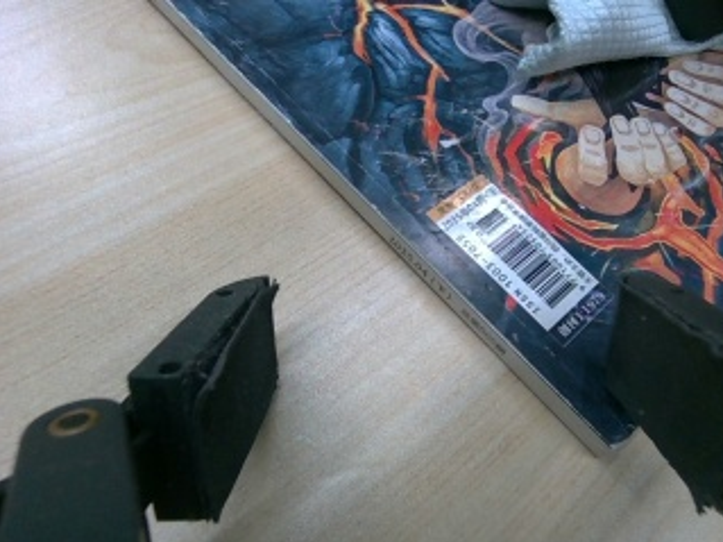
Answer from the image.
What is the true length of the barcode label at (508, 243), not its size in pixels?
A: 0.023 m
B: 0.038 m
B
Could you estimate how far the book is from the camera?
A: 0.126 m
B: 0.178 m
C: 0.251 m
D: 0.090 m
A
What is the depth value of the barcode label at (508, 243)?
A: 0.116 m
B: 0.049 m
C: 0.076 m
A
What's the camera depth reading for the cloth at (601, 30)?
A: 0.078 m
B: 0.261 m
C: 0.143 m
C
